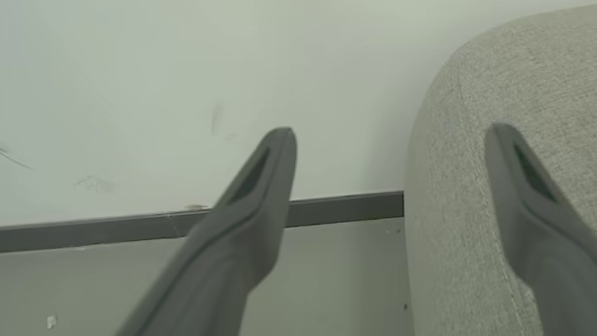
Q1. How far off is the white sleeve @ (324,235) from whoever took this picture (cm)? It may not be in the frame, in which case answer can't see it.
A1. can't see it

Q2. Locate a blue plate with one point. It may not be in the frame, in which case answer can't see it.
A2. can't see it

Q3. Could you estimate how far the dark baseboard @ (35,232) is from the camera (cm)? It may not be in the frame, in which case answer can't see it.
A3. 66.8 centimetres

